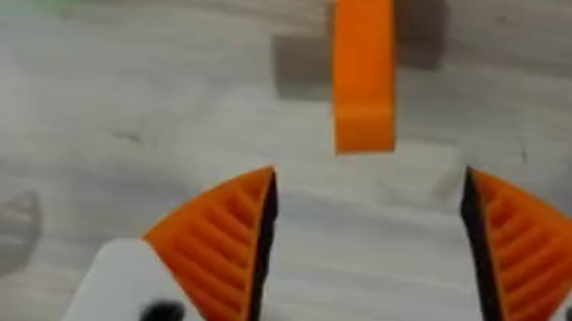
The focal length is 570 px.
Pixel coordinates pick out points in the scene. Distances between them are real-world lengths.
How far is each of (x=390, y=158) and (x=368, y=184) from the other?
0.021 m

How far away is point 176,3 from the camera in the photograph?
0.267 m

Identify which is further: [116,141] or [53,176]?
[53,176]

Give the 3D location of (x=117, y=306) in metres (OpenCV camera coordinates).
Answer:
(-0.034, 0.030, 0.122)

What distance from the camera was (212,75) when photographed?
28.3 cm

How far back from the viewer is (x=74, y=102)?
0.305 m

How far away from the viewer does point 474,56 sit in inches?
10.06

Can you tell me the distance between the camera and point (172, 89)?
0.291m

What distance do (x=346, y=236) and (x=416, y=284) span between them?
5.6cm

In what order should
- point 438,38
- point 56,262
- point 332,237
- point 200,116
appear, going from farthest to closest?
1. point 56,262
2. point 332,237
3. point 200,116
4. point 438,38

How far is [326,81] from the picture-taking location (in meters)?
0.275

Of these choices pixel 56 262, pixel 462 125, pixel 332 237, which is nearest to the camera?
pixel 462 125

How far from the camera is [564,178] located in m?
0.282

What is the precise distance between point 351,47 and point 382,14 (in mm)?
17

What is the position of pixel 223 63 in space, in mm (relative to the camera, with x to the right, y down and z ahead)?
(-29, -46, 279)

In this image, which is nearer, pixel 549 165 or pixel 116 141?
pixel 549 165

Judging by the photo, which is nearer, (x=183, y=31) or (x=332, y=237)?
(x=183, y=31)

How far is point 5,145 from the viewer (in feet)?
1.074

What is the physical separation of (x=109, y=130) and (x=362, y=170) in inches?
5.23

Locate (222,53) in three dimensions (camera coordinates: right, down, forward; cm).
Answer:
(-2.9, -5.0, 27.6)

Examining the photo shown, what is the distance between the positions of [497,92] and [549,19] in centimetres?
4.0

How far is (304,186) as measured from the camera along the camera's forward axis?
1.022 feet

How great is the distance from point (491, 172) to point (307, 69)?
0.109m
